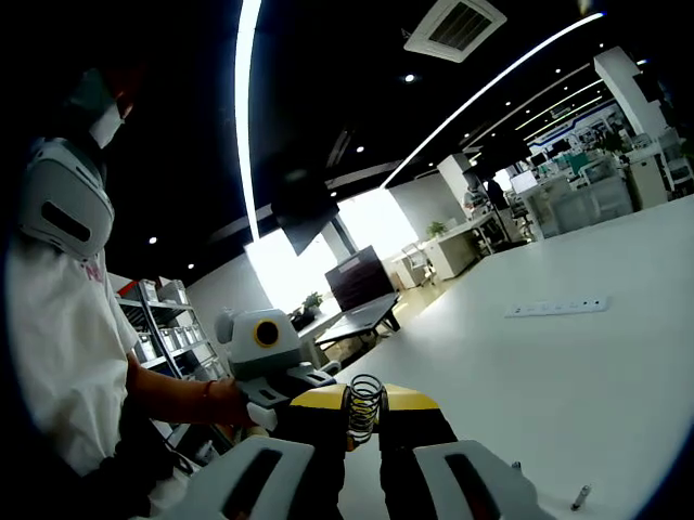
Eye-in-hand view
Could you figure out which of the surface at (342, 309) and the surface at (479, 221) is farther away? Answer: surface at (479, 221)
Compared with the surface at (334, 146), is the surface at (321, 218) farther from the camera? Answer: no
Distance of the surface at (201, 314) from camera < 2m? Answer: no
Give me the range from the camera to the surface at (491, 209). [meters] Answer: 3.58
how far is it the surface at (479, 221) to the surface at (201, 314)
[meters] Answer: 5.11
In this picture, how far from the camera is the surface at (215, 299), in meters? Answer: 3.54
Any idea how far the surface at (342, 309) is from the surface at (321, 218), in meters? Answer: 0.47
